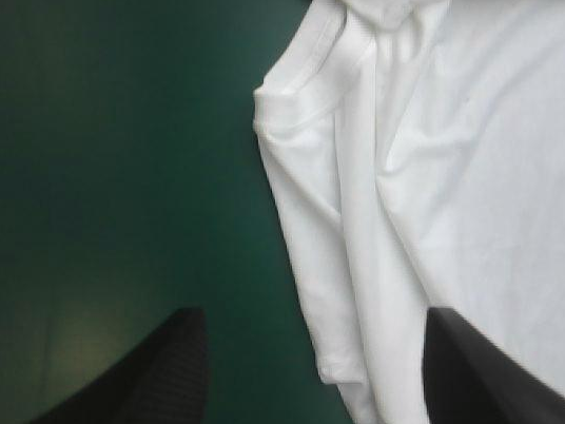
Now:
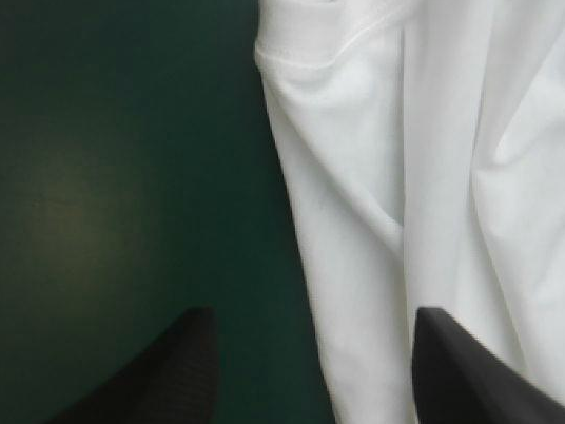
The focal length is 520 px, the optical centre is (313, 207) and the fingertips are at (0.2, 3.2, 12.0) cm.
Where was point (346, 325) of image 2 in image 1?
[314, 278]
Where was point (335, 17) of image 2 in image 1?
[294, 103]
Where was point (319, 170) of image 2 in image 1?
[292, 185]
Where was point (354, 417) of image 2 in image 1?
[324, 340]
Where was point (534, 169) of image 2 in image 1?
[410, 175]
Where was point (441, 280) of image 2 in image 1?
[367, 242]
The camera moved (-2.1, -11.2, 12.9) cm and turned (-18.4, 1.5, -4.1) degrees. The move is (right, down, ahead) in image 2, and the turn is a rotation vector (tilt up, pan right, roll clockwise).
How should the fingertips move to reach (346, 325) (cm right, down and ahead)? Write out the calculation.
Match in image 1: (314, 278)
Lens distortion: small
Without the rotation = (314, 278) rotated by (18.4, -1.5, 4.1) degrees = (301, 109)
Parallax in y = 109 - 325 = -216 px
Pixels from centre = 109 - 207 = -98 px
Depth = (focal length · move down - pixels from centre · move ahead) / parallax = (520 · (-11.2) - (-98) · 12.9) / (-216) = (-5824 - (-1264.2)) / (-216) = -4559.8 / (-216) = 21.1 cm
Right of the camera = (x - centre x) · depth / focal length = (346 - 313) · 21.1 / 520 = 1.3 cm
Down from the camera = (y - centre y) · depth / focal length = (325 - 207) · 21.1 / 520 = 4.8 cm
Offset = (right, down, depth) - fingertips = (1.3, 4.8, 21.1) - (0.2, 3.2, 12.0) = (1.1, 1.6, 9.1) cm
Would the fingertips close on that exact spot? no
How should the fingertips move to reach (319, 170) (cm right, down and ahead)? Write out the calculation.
Match in image 1: (292, 185)
Lens distortion: small
Without the rotation = (292, 185) rotated by (18.4, -1.5, 4.1) degrees = (284, 7)
Parallax in y = 7 - 170 = -163 px
Pixels from centre = 7 - 207 = -200 px
Depth = (focal length · move down - pixels from centre · move ahead) / parallax = (520 · (-11.2) - (-200) · 12.9) / (-163) = (-5824 - (-2580)) / (-163) = -3244 / (-163) = 19.9 cm
Right of the camera = (x - centre x) · depth / focal length = (319 - 313) · 19.9 / 520 = 0.2 cm
Down from the camera = (y - centre y) · depth / focal length = (170 - 207) · 19.9 / 520 = -1.4 cm
Offset = (right, down, depth) - fingertips = (0.2, -1.4, 19.9) - (0.2, 3.2, 12.0) = (0.0, -4.6, 7.9) cm
Would the fingertips close on that exact spot? no
